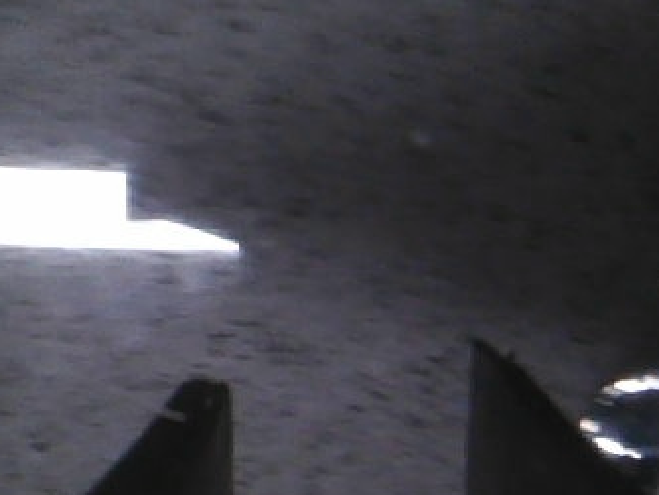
How far does the camera sit from point column 72, row 474?
A. 11.0 cm B. 20.3 cm C. 3.2 cm D. 5.9 cm
=> B
Estimate the camera's range to point column 237, row 225.
A. 65.7 cm B. 19.0 cm C. 122.1 cm D. 35.4 cm
=> B
quick check: point column 221, row 482 or point column 146, row 66 closer to cam?
A. point column 221, row 482 B. point column 146, row 66
=> A
What's the distance to point column 446, row 450 from the camera position?
A. 9.4 cm B. 4.4 cm C. 20.1 cm D. 42.7 cm
=> C
Checking: how far is point column 575, row 139 from my camera right now?
A. 50.0 cm B. 11.3 cm C. 30.5 cm D. 18.6 cm
=> D
